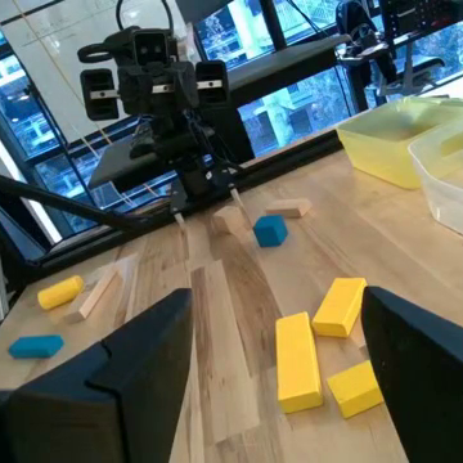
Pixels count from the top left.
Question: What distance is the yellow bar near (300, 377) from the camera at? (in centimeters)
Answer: About 30.0 cm.

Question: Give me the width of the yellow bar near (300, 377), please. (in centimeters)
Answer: About 3.0 cm.

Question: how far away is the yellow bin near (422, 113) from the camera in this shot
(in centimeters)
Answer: About 64.1 cm.

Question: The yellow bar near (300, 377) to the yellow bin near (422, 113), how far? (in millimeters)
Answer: About 505 mm.

